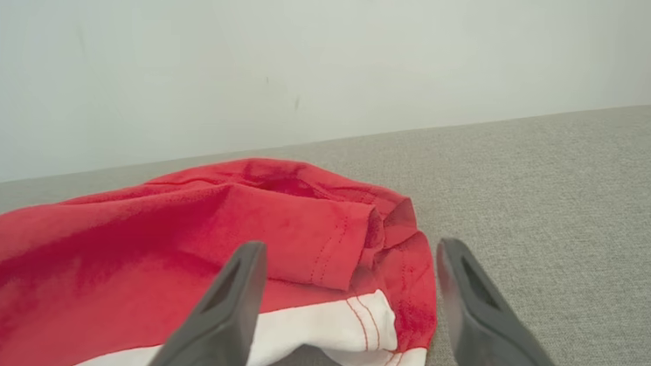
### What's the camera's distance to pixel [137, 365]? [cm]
about 18.6 cm

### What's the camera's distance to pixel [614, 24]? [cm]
about 53.8 cm

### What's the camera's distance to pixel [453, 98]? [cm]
about 60.6 cm

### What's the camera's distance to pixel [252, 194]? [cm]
about 23.7 cm

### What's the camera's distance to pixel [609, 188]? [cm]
about 28.7 cm

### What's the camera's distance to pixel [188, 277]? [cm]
about 23.0 cm

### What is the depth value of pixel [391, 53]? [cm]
about 59.4 cm

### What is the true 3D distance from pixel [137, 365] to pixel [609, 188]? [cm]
about 31.4 cm

